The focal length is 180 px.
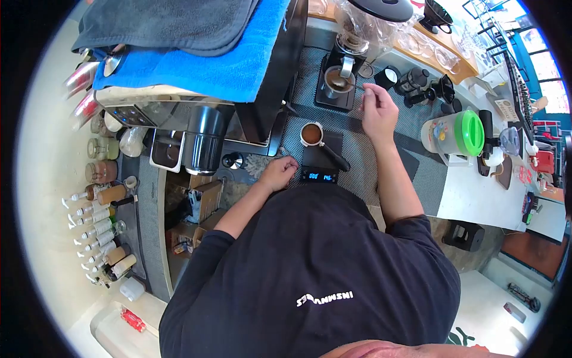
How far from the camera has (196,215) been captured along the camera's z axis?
43.95 inches

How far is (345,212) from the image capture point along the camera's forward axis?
367 mm

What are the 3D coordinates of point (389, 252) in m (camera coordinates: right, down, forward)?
(0.135, 0.111, 0.231)

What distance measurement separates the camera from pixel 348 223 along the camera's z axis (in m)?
0.323

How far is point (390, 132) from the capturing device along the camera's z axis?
0.366 meters

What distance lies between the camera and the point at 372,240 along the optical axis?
0.857 ft

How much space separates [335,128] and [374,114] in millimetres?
248

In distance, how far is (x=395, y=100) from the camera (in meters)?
0.613

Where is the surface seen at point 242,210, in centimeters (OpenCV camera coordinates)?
(-15.0, 8.9, 47.3)

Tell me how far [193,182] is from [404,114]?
3.888 feet

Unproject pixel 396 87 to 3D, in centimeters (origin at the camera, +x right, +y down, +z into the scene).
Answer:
(39.5, -35.9, 59.1)

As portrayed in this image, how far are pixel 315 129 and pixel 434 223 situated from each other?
2.061 meters

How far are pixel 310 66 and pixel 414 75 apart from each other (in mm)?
382

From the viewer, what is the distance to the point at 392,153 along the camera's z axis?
0.385 meters

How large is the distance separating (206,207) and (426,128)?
1367 mm

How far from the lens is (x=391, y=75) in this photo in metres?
0.521

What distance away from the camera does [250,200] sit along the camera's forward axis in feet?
1.647

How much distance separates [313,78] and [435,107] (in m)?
0.573
